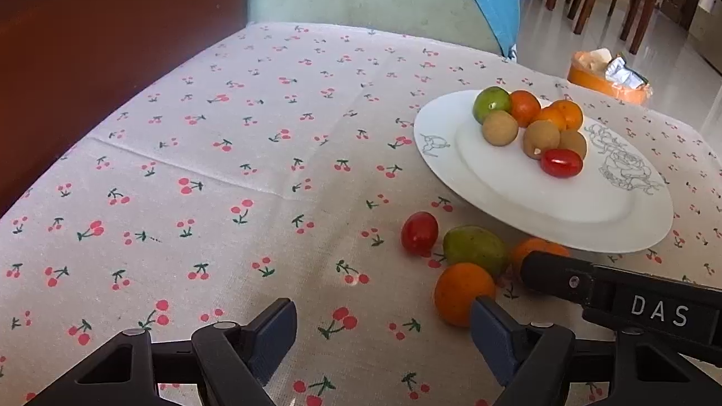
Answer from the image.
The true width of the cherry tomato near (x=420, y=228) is two centimetres.
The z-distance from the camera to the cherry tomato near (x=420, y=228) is twenty-two centimetres.
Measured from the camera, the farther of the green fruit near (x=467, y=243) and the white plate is the white plate.
